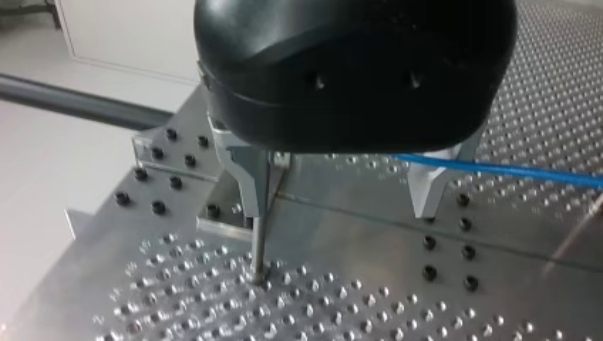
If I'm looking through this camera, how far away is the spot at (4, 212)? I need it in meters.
1.219m or so.
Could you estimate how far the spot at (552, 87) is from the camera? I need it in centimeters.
The depth is 57.6cm.
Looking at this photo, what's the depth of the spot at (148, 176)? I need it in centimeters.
Estimated at 36.6cm.
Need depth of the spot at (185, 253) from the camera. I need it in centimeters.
Close to 31.3cm.
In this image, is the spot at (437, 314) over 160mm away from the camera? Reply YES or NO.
YES.
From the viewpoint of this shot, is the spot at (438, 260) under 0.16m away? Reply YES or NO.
NO.
